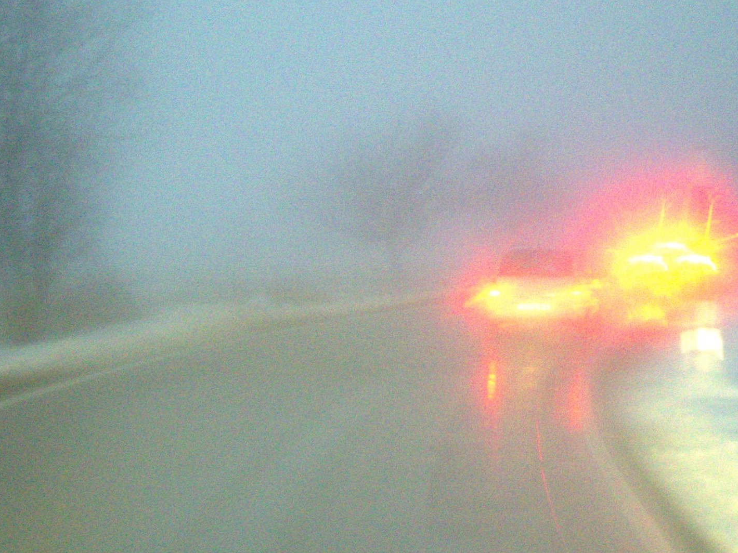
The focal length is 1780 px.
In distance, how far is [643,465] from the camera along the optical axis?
40.6ft

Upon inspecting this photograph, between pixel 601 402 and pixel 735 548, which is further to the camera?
pixel 601 402

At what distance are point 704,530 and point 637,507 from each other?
2.48ft

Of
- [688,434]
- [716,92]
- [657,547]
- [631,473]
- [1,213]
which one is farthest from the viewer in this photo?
[1,213]

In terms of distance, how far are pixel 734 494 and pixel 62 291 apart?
59.8 feet

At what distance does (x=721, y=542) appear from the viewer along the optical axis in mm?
9269

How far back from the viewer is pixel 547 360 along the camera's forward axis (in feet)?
87.2

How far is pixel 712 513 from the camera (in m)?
10.1

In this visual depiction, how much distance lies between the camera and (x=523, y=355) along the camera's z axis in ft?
87.6

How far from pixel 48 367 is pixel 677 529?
1081 cm

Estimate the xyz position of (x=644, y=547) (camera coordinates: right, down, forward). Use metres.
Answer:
(1.38, 1.35, 8.93)

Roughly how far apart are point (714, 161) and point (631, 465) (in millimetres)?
4076

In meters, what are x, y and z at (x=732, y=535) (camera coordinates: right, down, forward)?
(1.92, 1.36, 9.45)

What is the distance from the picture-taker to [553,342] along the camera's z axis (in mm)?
26496

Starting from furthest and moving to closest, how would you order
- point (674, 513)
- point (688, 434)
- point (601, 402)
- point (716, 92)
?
1. point (601, 402)
2. point (716, 92)
3. point (688, 434)
4. point (674, 513)

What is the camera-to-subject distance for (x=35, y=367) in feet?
61.5

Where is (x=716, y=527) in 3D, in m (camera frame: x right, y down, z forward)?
(1.89, 1.36, 9.70)

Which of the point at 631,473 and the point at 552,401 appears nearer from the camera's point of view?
the point at 631,473

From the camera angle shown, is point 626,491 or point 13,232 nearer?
point 626,491

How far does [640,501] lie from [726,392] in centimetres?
483

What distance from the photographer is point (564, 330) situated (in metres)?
26.6

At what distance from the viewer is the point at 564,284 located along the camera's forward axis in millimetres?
26603

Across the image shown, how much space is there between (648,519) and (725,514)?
554mm
